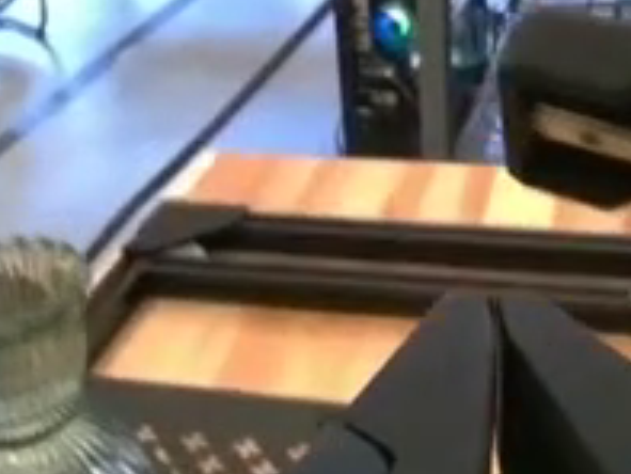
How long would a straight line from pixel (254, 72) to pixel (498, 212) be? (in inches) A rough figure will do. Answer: 104
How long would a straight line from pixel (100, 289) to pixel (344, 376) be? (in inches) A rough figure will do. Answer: 6
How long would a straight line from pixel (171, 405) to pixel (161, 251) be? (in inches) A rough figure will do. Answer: 13
